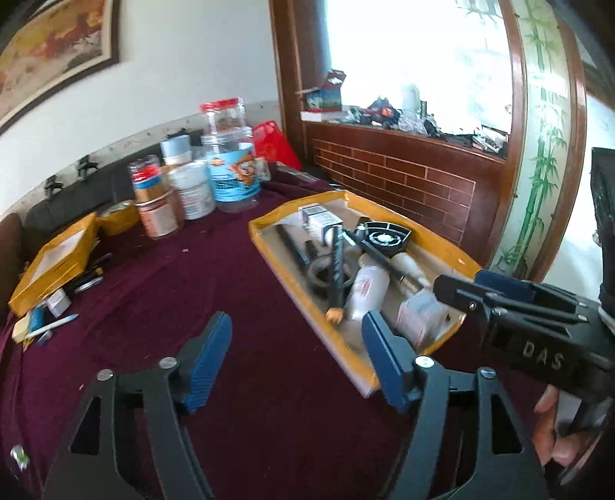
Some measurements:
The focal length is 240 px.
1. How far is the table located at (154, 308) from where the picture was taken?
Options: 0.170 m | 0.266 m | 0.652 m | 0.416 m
0.266 m
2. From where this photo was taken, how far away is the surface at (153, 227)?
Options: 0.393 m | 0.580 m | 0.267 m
0.393 m
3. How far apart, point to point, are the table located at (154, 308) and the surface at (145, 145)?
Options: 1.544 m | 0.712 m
1.544 m
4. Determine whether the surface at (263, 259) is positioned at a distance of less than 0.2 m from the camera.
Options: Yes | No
No
